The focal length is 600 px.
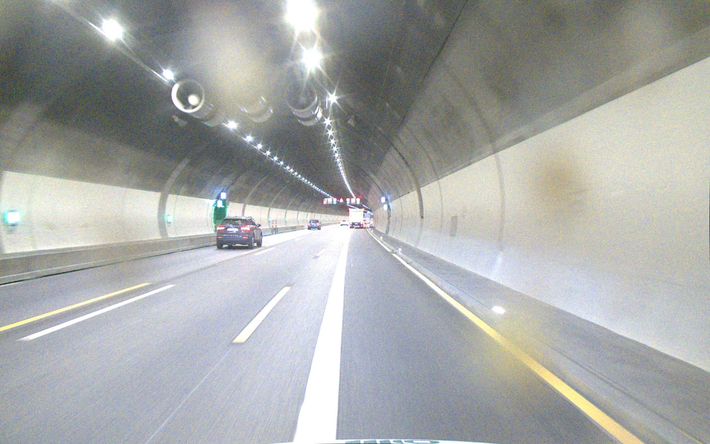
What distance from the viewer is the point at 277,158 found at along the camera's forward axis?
207 feet

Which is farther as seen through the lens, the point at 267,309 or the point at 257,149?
the point at 257,149

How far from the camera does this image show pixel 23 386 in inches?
228

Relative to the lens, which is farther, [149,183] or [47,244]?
[149,183]

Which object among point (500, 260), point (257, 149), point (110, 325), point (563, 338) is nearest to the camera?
point (563, 338)

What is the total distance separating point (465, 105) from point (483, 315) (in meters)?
7.18

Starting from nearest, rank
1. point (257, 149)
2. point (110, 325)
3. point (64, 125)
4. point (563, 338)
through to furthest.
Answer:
point (563, 338) → point (110, 325) → point (64, 125) → point (257, 149)

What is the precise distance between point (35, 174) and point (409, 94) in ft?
50.3

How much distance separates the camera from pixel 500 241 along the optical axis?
48.8 ft

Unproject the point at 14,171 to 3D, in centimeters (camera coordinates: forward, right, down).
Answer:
(2247, -1304, -167)

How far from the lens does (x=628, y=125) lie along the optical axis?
8.02 m

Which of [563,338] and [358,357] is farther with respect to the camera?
[563,338]

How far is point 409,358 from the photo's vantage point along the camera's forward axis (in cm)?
696

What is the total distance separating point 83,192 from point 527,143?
2343 cm

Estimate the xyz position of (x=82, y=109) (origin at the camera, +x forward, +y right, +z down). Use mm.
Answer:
(23927, -11142, -4145)

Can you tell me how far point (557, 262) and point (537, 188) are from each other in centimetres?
196

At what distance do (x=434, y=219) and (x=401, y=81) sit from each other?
9007 millimetres

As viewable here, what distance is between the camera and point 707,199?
21.1 ft

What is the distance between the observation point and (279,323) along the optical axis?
30.4 feet

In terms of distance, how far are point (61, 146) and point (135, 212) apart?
11.7m

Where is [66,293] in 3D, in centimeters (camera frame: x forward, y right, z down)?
(1307, -645, 158)

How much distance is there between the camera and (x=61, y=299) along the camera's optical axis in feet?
40.0

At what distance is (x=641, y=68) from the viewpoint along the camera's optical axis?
7.30 meters
